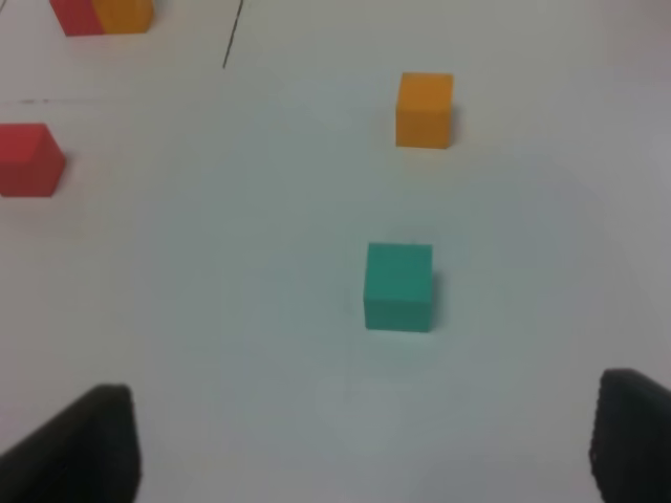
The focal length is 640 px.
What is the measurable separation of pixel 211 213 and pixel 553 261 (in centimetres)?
24.9

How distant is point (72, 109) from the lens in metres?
0.562

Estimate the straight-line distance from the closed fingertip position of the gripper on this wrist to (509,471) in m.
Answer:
0.271

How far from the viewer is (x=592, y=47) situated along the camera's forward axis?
56.8 cm

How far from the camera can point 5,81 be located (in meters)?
0.591

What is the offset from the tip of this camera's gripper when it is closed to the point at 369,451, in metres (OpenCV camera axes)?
(0.016, 0.084, 0.248)

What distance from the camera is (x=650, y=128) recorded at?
0.505 meters

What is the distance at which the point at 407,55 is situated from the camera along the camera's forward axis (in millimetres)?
578

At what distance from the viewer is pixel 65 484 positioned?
0.303ft

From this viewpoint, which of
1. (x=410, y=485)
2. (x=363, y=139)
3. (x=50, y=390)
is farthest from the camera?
(x=363, y=139)

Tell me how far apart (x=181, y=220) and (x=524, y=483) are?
295 millimetres

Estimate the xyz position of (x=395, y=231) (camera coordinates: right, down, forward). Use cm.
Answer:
(4.2, -1.5, 46.1)

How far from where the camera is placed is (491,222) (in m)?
0.459

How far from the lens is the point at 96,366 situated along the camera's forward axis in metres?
0.411

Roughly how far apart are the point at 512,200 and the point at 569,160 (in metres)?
0.061

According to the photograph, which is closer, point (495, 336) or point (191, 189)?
point (495, 336)

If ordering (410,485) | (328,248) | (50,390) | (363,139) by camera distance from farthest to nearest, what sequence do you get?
(363,139) > (328,248) > (50,390) > (410,485)

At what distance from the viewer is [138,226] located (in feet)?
1.571

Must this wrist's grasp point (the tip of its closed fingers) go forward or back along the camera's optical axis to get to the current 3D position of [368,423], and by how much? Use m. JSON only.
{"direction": "forward", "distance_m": 0.258}

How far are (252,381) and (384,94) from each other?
0.279m

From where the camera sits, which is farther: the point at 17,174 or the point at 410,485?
the point at 17,174

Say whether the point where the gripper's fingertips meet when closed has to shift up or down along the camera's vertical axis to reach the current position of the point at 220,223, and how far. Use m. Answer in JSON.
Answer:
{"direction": "up", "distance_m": 0.051}

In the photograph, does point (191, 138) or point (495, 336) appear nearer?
point (495, 336)

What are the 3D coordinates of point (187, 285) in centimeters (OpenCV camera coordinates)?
(-10.5, 2.3, 44.5)

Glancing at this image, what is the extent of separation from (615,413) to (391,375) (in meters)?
0.289

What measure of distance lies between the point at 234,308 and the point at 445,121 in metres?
0.209

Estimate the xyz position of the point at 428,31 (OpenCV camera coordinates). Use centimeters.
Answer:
(8.4, -20.5, 59.6)
